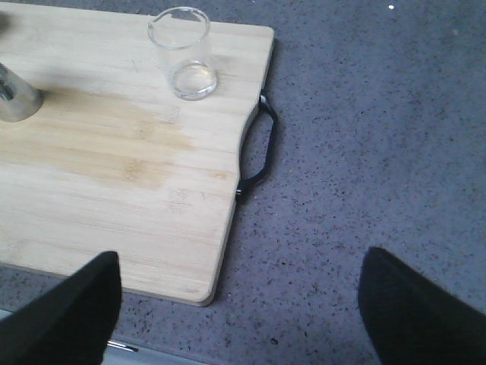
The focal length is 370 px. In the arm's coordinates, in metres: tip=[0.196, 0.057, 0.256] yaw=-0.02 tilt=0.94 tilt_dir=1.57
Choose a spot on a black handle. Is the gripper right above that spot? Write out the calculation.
Black handle: pixel (247, 184)
Spot straight below the gripper: (256, 348)
Error right in the picture: about -0.002 m
Error up in the picture: about 0.114 m
Picture right, in the arm's axes = (cos(yaw), sin(yaw)) = (cos(-0.02), sin(-0.02)) = (1.000, -0.020)
Picture up, in the arm's axes = (-sin(yaw), cos(yaw)) = (0.020, 1.000)
Move = error right * picture right + error up * picture up = -0.002 * (1.000, -0.020) + 0.114 * (0.020, 1.000) = (0.000, 0.114) m
New position = tip + move = (0.196, 0.057) + (0.000, 0.114) = (0.196, 0.171) m
Length of the move = sqrt(0.000^2 + 0.114^2) = 0.114 m
Lined up (within 0.02 m)? 0.114 >= 0.02, so no
